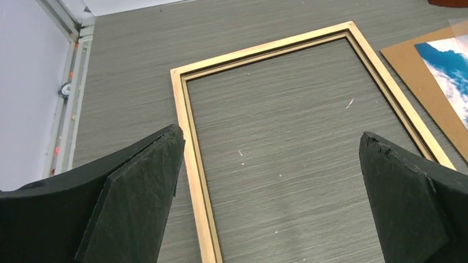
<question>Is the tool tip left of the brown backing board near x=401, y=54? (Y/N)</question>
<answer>Y</answer>
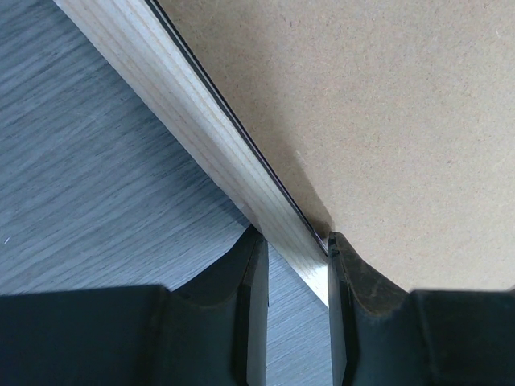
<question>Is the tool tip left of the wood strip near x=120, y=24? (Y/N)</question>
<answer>N</answer>
